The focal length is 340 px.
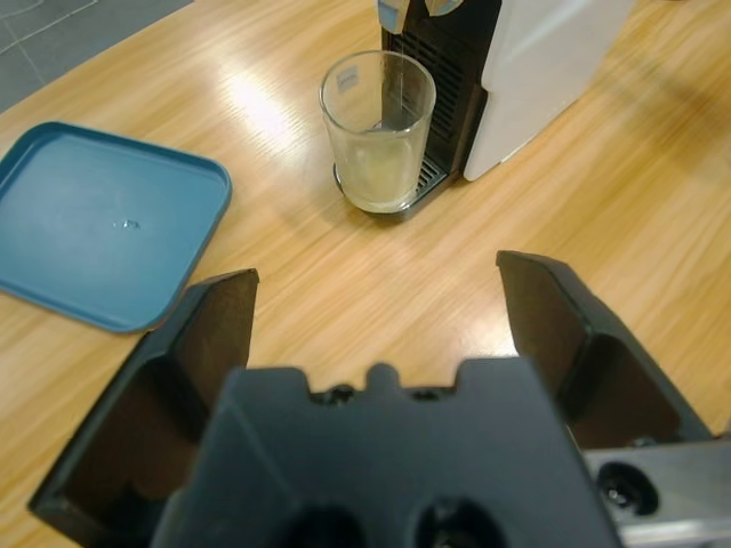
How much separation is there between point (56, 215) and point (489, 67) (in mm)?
380

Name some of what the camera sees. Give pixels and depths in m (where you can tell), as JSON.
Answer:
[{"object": "coffee", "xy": [376, 178], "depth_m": 0.241}, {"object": "glass", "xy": [377, 130]}, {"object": "tray", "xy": [101, 223], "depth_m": 0.303}]

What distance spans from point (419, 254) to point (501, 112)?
118 millimetres

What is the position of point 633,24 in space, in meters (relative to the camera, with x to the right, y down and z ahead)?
(0.305, -0.318, 0.383)

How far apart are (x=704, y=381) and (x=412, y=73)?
307 mm

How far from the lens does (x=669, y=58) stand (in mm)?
364

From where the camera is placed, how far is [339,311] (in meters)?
0.274

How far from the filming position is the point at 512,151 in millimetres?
316

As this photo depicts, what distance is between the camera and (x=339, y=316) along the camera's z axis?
27.2 cm

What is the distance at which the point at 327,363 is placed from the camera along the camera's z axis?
26.0 centimetres

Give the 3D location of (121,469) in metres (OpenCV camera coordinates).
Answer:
(-0.047, 0.032, 0.062)

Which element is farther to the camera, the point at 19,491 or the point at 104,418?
the point at 19,491

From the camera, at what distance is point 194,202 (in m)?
0.308

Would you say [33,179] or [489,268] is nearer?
[489,268]

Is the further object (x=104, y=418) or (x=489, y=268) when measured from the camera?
(x=489, y=268)

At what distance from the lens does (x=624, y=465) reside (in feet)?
0.158

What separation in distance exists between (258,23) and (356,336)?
0.389m

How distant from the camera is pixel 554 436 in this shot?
0.152ft
